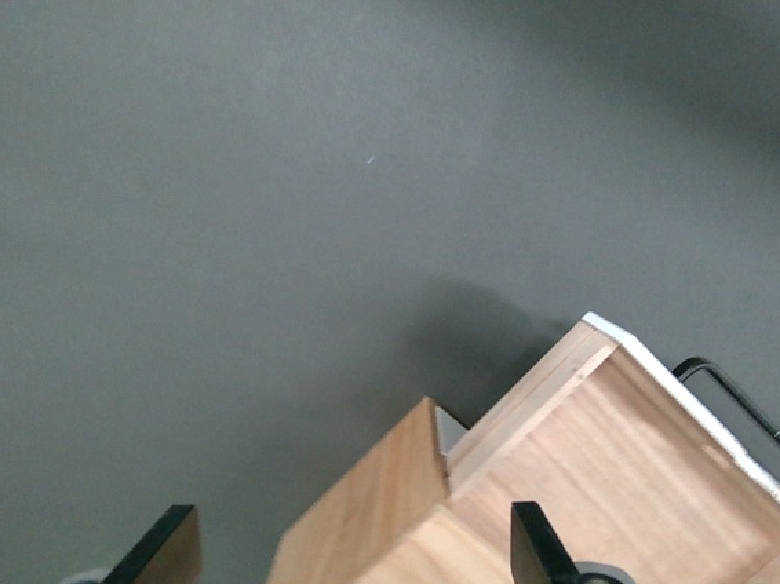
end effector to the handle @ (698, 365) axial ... 258 millimeters.
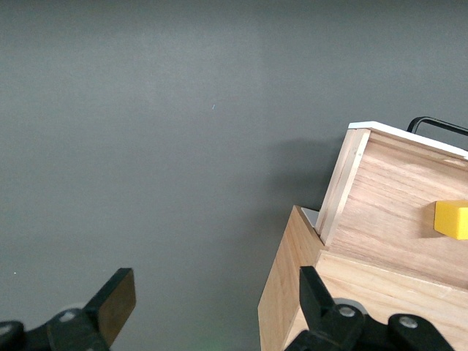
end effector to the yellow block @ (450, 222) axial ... 254 millimeters.
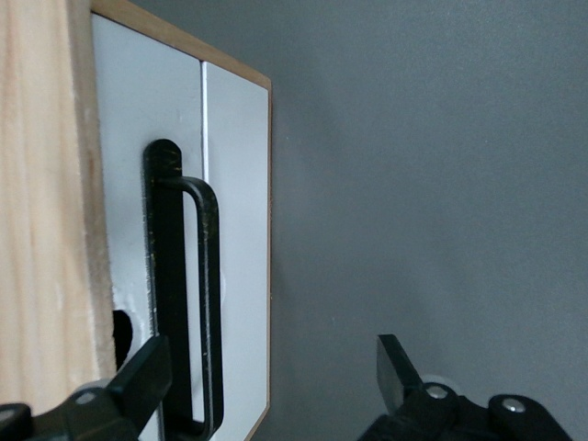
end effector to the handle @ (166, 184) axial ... 40 millimeters.
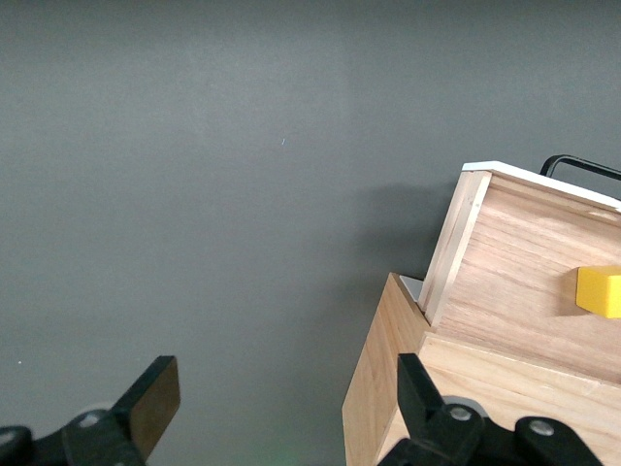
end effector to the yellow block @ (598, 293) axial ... 254 millimeters.
